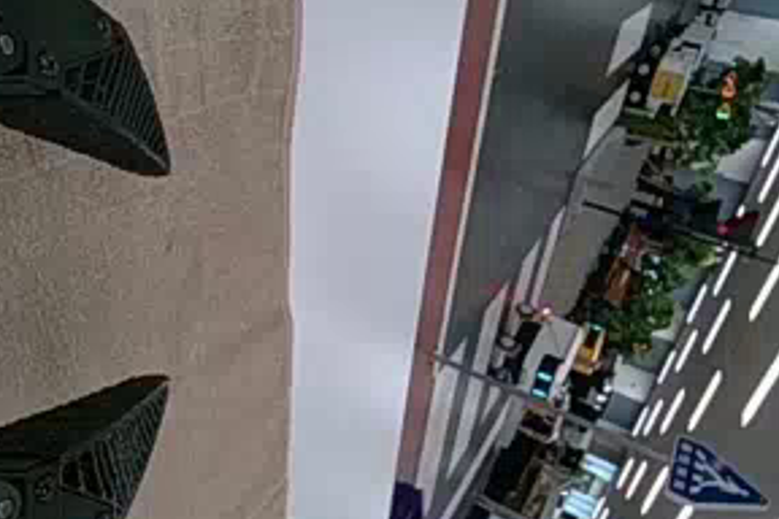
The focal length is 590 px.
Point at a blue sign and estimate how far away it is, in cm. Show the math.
Pixel: (710, 487)
Edges: (671, 468), (751, 484)
Size in the image = √((751 − 671)² + (484 − 468)²) = 82 px
Actual size ≈ 42.1 cm
Distance = focal length × actual size ÷ size in the image = 590 × 42.1 ÷ 82 = 302.9 cm
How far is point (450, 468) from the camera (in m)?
5.905
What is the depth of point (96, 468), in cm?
15.2
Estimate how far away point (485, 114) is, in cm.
319.6
